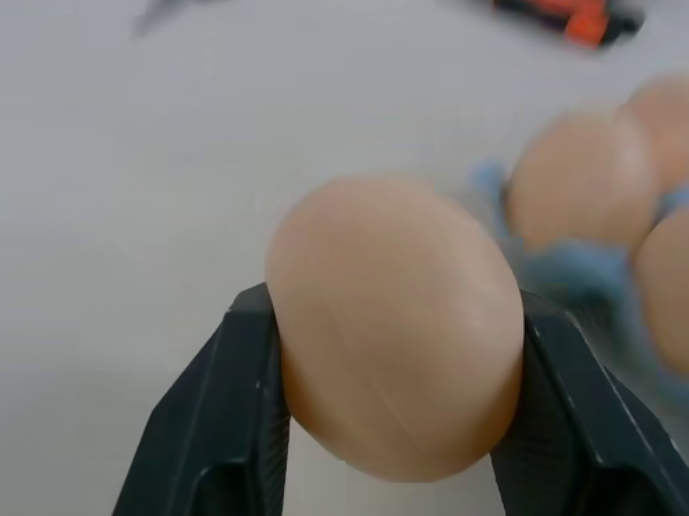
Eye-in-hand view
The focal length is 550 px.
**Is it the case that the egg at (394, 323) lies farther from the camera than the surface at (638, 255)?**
No

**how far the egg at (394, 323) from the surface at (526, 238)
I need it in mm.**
108 mm

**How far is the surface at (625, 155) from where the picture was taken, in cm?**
15.5 cm

